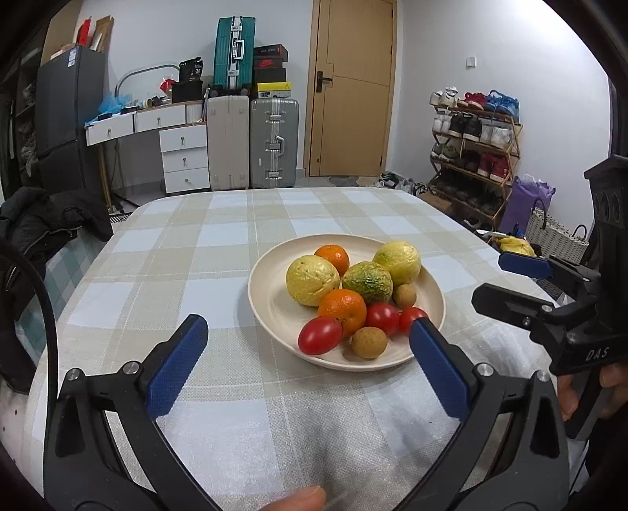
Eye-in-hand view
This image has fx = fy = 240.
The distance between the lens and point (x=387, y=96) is 2.68 m.
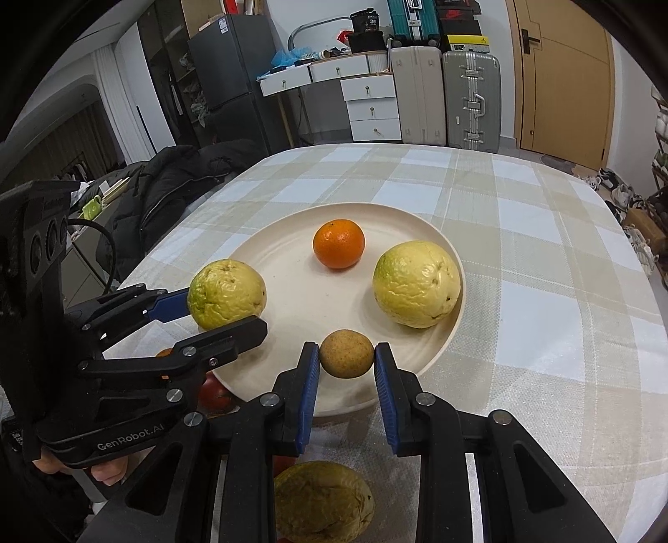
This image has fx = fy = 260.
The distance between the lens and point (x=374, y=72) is 1.36 m.
